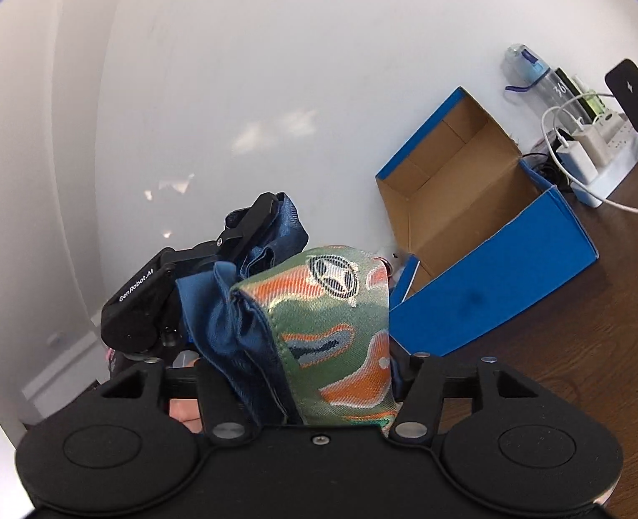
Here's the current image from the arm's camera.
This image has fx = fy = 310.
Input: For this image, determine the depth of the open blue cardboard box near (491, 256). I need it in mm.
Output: 292
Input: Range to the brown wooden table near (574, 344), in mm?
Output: 186
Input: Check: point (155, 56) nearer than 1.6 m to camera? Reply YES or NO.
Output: YES
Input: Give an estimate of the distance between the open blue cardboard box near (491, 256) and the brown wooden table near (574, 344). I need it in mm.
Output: 132
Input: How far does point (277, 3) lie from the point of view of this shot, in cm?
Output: 63
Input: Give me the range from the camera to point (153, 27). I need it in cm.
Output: 85
